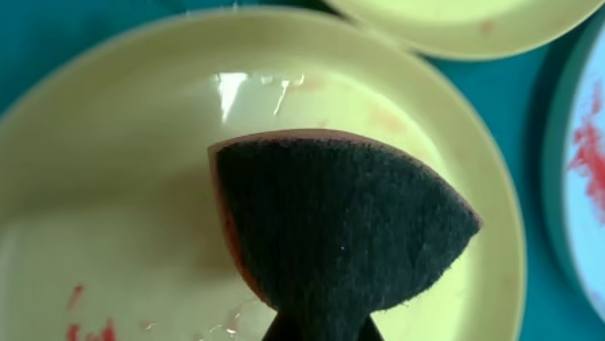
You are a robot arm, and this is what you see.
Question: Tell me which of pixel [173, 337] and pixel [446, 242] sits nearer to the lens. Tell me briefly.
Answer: Of pixel [173, 337] and pixel [446, 242], the one in front from the camera's view is pixel [446, 242].

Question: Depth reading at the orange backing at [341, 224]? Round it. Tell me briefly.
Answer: From the viewpoint of this photo, the orange backing at [341, 224] is 0.07 m away.

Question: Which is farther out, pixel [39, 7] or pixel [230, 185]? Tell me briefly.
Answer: Between pixel [39, 7] and pixel [230, 185], the greater distance from the camera belongs to pixel [39, 7].

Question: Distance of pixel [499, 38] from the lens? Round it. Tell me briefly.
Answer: The range from the camera to pixel [499, 38] is 0.16 m.

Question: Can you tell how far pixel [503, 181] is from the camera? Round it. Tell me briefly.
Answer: The camera sees pixel [503, 181] at a depth of 0.16 m.

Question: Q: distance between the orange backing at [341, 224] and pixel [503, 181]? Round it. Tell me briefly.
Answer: A straight line from the orange backing at [341, 224] to pixel [503, 181] would be 0.11 m long.

